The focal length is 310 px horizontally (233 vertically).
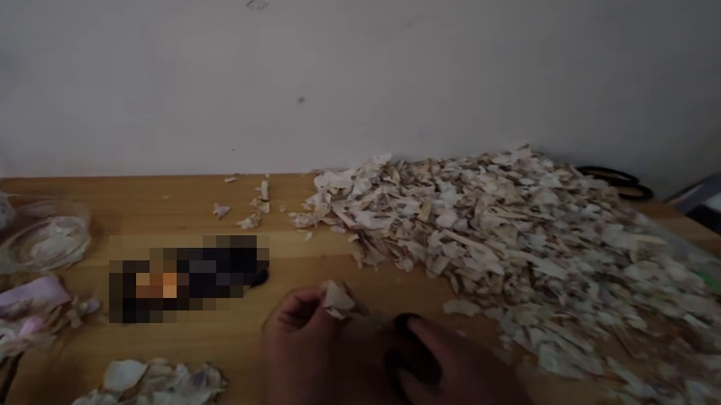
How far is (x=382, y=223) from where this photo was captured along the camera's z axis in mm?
482

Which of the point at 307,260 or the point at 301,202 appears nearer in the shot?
the point at 307,260

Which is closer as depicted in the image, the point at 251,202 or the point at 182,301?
the point at 182,301

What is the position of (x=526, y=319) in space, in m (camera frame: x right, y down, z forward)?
(0.168, 0.161, 0.441)

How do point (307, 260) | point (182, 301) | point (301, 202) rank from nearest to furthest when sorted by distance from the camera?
1. point (182, 301)
2. point (307, 260)
3. point (301, 202)

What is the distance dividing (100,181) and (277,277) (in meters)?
0.35

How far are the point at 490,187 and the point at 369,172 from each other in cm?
17.9

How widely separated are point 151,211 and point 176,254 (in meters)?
0.14

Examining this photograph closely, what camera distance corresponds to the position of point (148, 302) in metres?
0.32

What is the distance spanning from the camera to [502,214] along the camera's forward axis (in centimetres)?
51.4

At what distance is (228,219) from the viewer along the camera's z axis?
0.43 metres

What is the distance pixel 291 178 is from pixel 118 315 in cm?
33.5

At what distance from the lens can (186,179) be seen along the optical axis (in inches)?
18.45

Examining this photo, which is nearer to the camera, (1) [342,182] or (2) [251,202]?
(2) [251,202]

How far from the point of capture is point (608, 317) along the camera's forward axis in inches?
18.80

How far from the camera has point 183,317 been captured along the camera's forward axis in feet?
1.12

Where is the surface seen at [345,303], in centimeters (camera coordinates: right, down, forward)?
(-1.9, 11.7, 31.3)

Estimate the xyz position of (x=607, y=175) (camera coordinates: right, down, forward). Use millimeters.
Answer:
(466, -85, 750)

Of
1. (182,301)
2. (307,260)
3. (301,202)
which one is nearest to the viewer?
(182,301)

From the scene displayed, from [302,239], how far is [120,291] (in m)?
0.23

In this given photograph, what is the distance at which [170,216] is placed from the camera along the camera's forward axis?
407 mm

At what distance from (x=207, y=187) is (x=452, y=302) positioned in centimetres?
38.3

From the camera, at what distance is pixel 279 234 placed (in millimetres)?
436
